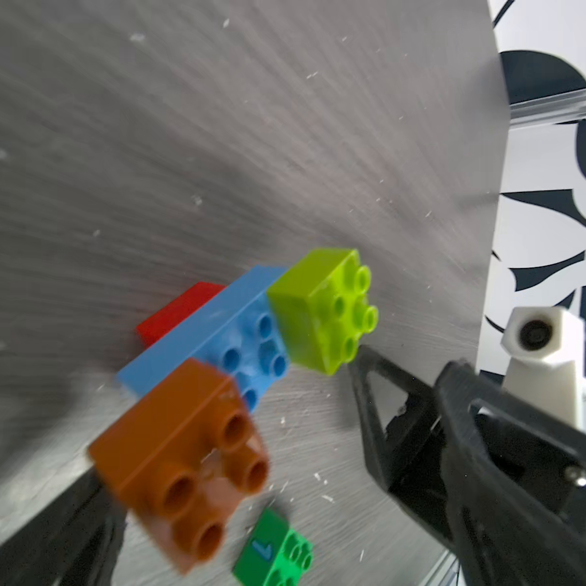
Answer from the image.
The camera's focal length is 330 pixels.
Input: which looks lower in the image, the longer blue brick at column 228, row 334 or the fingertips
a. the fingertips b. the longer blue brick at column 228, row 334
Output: a
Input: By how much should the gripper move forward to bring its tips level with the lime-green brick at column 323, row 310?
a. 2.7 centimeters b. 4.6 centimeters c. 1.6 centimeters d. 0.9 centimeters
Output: a
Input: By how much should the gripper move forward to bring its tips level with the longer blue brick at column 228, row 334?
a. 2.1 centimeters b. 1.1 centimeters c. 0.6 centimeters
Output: a
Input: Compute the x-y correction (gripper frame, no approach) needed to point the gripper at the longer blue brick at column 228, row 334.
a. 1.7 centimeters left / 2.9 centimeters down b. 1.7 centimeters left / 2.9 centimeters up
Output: b
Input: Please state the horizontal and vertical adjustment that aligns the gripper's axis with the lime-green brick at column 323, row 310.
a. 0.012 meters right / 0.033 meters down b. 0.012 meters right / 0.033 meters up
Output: b
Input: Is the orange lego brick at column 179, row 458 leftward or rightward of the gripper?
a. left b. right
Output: a
